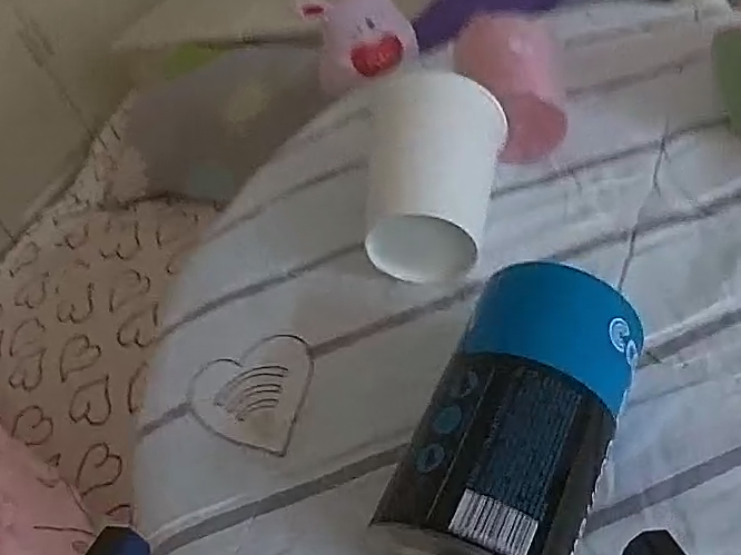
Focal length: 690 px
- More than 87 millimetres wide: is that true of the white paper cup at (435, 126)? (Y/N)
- N
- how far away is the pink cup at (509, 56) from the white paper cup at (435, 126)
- Close to 74 millimetres.
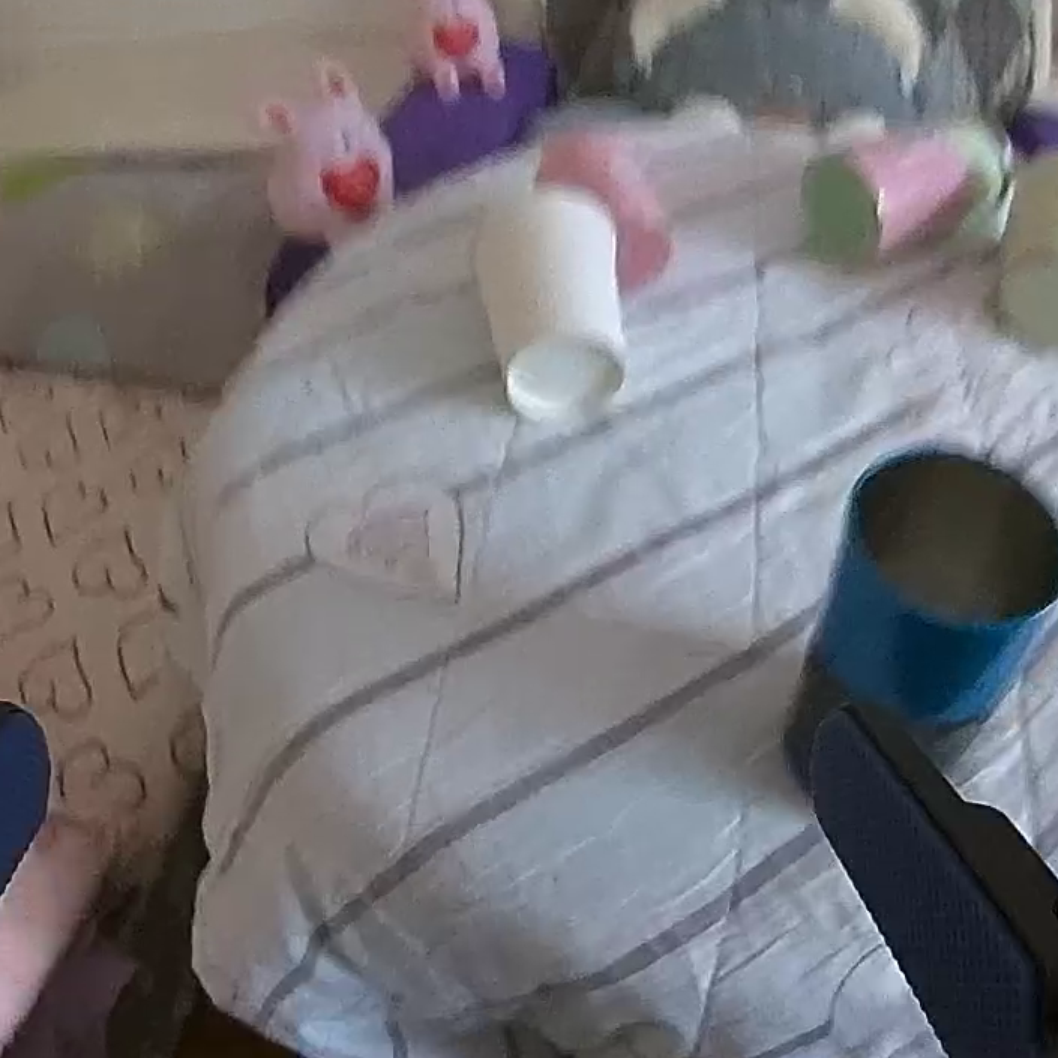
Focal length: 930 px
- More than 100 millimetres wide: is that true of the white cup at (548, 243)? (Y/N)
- N
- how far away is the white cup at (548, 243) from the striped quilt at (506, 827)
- Close to 250 millimetres.
